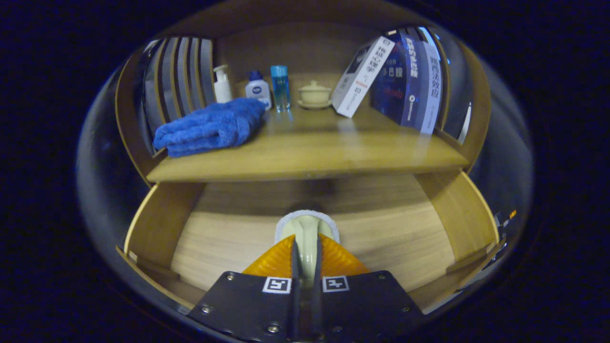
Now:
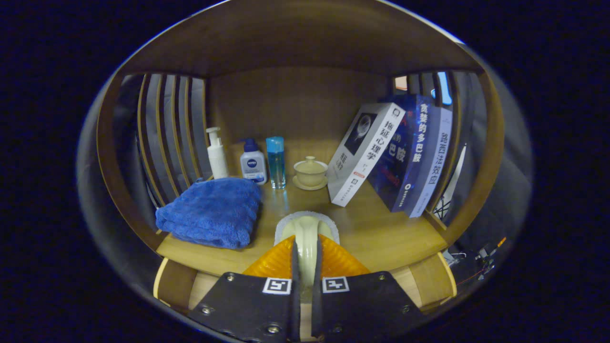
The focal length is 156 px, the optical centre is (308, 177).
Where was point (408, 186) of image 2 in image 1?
[412, 97]
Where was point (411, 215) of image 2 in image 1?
[421, 129]
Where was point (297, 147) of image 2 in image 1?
[300, 79]
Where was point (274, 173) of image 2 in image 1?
[279, 98]
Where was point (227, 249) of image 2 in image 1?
[222, 148]
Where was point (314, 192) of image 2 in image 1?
[319, 112]
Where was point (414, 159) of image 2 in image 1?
[412, 74]
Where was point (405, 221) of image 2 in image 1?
[417, 134]
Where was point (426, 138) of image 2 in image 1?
[418, 60]
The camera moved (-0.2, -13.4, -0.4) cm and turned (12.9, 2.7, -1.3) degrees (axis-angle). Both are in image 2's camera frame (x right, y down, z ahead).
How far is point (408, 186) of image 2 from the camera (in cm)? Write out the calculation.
In image 1: (412, 97)
Lens distortion: too large to triangulate
Depth ≈ 25.5 cm
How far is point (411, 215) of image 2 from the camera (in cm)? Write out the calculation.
In image 1: (421, 129)
Lens distortion: too large to triangulate
Depth ≈ 26.3 cm
